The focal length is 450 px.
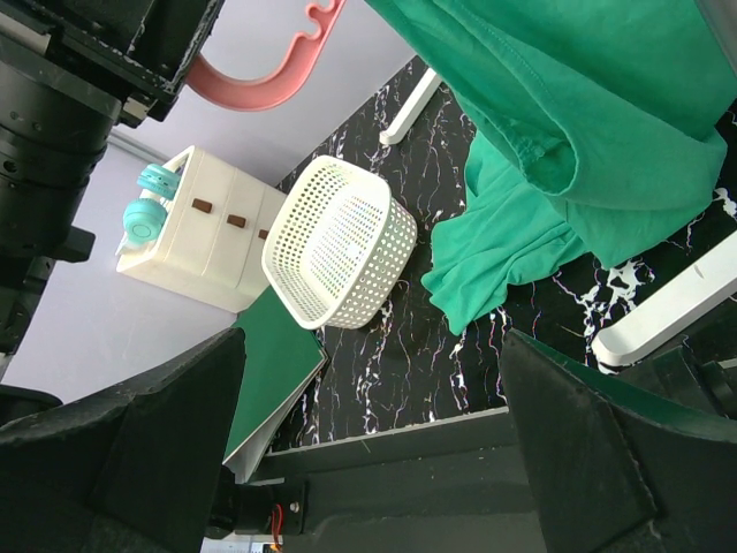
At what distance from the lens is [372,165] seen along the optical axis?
849mm

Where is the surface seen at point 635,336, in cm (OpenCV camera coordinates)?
(21.2, 4.5, 36.3)

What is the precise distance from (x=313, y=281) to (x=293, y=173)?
0.43 meters

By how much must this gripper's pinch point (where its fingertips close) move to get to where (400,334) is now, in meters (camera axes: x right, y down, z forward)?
(0.039, 0.053, 0.465)

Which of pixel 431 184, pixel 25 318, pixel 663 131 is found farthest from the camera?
pixel 431 184

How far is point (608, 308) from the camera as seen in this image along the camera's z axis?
16.07 inches

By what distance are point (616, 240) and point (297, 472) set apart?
0.55 meters

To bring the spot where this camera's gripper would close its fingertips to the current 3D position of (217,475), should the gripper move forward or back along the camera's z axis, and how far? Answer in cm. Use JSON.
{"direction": "back", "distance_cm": 2.3}

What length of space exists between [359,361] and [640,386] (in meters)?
0.46

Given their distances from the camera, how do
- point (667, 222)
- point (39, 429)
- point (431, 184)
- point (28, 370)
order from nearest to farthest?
point (39, 429) → point (667, 222) → point (431, 184) → point (28, 370)

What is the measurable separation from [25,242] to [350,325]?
1.503 ft

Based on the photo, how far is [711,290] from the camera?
1.096 ft

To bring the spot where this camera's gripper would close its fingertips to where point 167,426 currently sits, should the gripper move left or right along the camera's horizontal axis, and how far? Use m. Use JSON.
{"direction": "left", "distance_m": 0.043}

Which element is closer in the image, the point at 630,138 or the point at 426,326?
the point at 630,138

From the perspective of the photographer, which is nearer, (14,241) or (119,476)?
(119,476)

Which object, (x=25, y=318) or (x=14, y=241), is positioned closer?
(x=14, y=241)

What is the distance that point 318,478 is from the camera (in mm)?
637

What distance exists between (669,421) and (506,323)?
43.0 centimetres

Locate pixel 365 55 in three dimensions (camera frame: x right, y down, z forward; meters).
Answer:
(-0.015, -0.445, 0.885)

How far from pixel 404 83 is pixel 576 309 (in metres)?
0.61

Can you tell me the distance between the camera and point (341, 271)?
785mm

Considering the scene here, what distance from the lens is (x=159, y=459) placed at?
9.4cm

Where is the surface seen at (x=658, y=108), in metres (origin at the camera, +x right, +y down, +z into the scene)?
(0.202, -0.122, 0.316)

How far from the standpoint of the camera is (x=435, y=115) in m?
0.74

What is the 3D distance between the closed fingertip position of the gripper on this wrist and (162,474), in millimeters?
72

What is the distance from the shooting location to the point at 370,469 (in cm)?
56.5

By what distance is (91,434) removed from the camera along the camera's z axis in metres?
0.07
